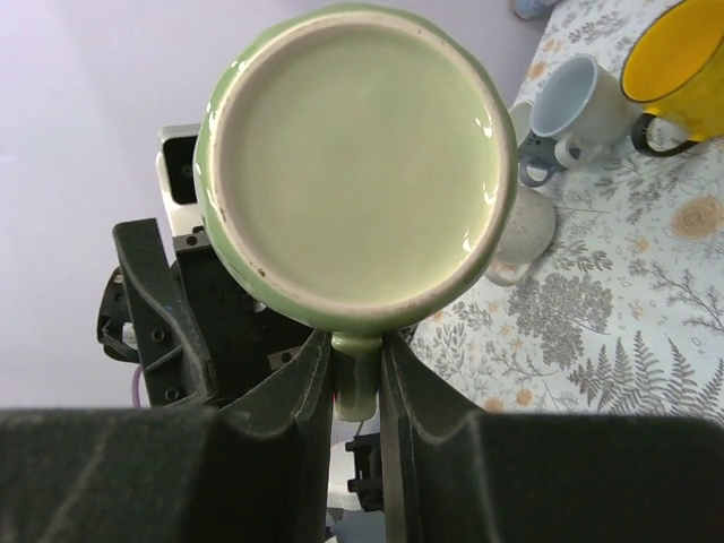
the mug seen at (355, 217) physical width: 2.8 inches
